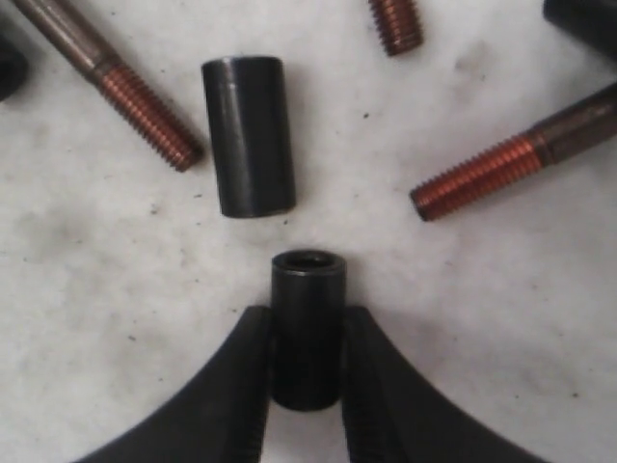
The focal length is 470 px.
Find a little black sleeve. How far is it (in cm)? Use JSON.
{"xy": [307, 290], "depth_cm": 10.4}
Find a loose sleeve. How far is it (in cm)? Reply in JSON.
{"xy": [249, 135], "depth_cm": 10.0}
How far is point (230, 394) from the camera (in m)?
0.078
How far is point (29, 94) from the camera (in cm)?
12.1
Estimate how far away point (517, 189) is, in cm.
10.9
